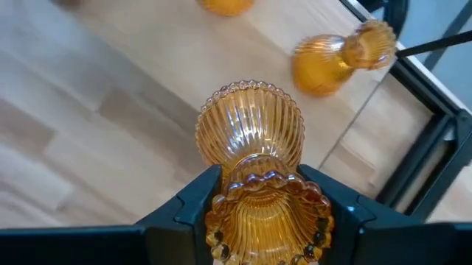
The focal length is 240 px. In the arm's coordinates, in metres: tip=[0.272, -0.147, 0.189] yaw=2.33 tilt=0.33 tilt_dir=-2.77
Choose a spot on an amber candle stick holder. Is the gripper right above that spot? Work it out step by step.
Amber candle stick holder: at (330, 55)
Going straight down, the gripper lands at: (262, 173)
Error right in the image: about 0.090 m
Error up in the image: about 0.087 m
Image right, in the arm's axes = (cos(yaw), sin(yaw)) = (cos(2.33), sin(2.33)) = (-0.688, 0.725)
Image up, in the arm's axes = (-sin(yaw), cos(yaw)) = (-0.725, -0.688)
Move = error right * image right + error up * image up = 0.090 * (-0.688, 0.725) + 0.087 * (-0.725, -0.688) = (-0.125, 0.005) m
Goal = tip + move = (0.272, -0.147) + (-0.125, 0.005) = (0.147, -0.142) m
Distance to move = sqrt((-0.125)^2 + 0.005^2) = 0.125 m
Lined up (within 0.02 m)? 0.125 >= 0.02, so no
